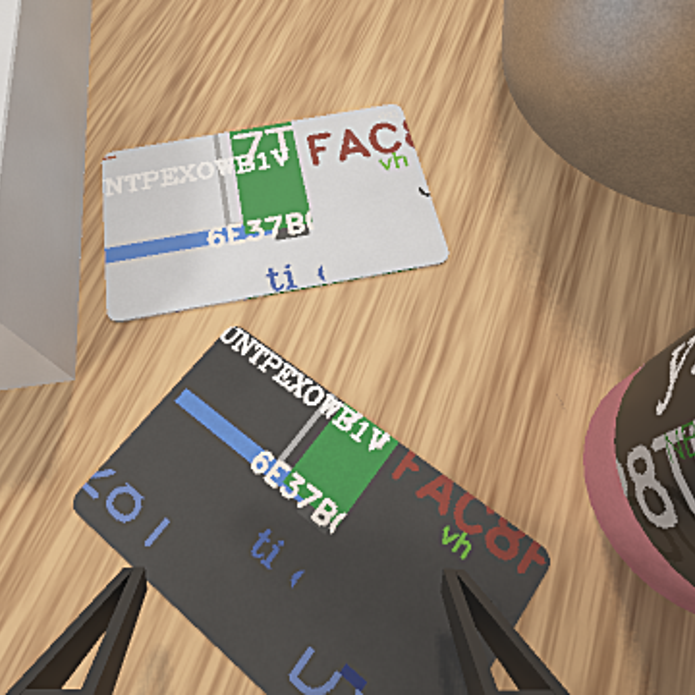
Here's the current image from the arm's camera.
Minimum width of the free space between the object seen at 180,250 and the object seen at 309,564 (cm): 0.7
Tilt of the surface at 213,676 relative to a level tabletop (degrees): 0
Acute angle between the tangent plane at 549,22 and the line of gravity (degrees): 9
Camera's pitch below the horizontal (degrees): 67
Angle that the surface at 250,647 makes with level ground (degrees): 0
